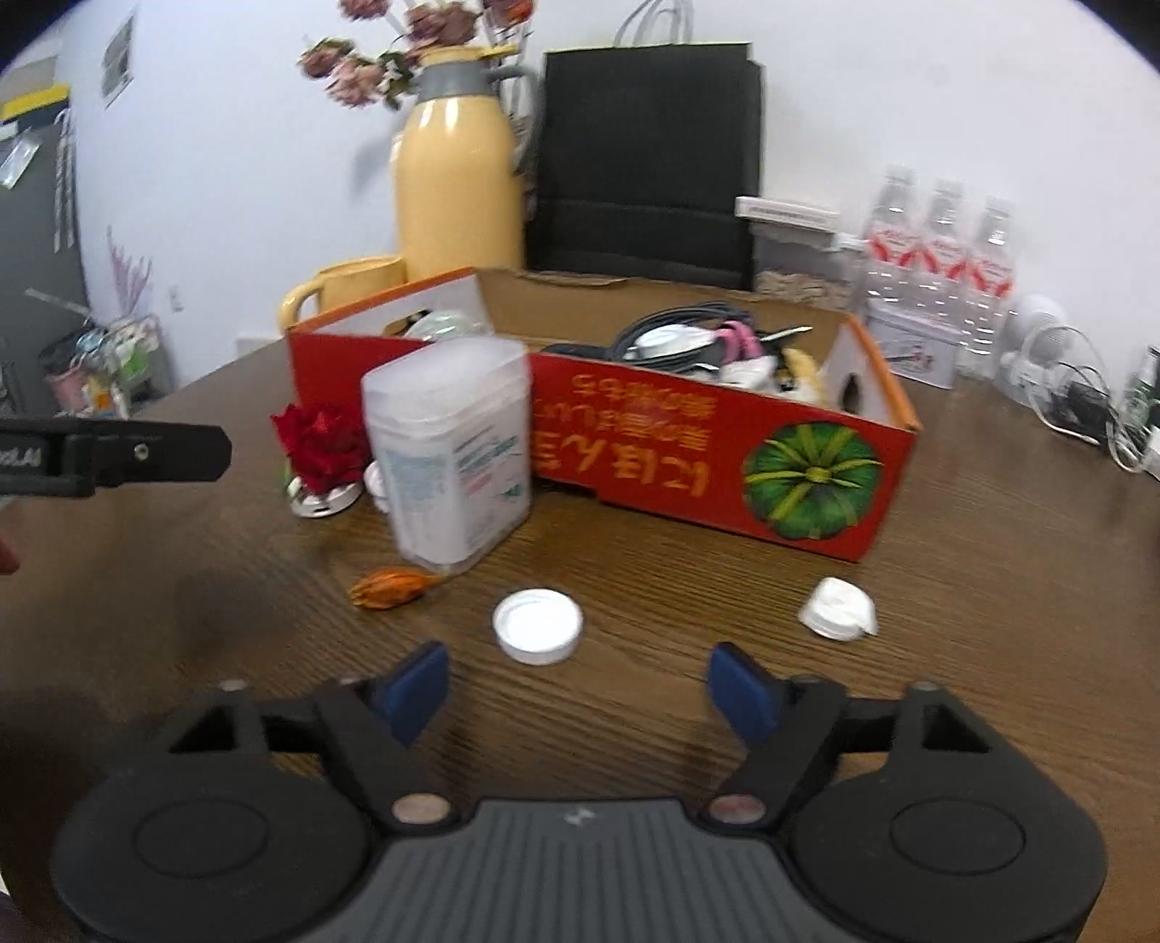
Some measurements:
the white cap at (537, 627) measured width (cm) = 3.1
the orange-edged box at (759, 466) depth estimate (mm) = 220
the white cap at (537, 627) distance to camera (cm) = 18.8
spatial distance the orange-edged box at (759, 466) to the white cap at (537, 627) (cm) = 11.4
